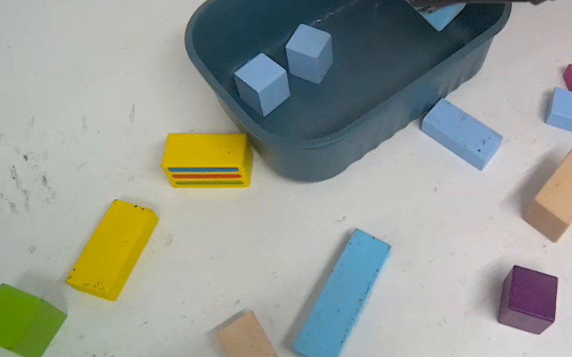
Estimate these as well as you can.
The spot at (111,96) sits 44.4 cm from the camera.
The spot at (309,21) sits 45.2 cm from the camera.
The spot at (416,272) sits 32.8 cm from the camera.
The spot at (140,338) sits 33.5 cm from the camera.
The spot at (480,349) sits 29.6 cm from the camera.
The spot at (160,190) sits 39.0 cm from the camera.
